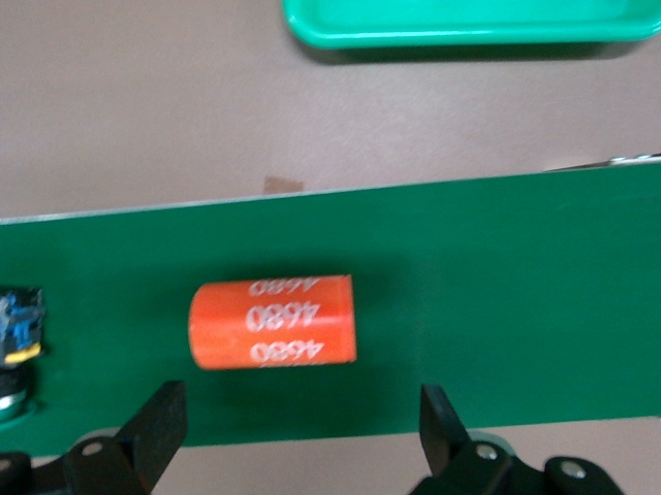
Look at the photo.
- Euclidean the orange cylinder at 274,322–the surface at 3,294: 169 mm.
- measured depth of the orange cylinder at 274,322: 177 mm.
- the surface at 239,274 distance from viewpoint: 230 mm.
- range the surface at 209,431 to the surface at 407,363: 128 mm.
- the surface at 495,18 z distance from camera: 271 mm.
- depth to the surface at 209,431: 243 mm.
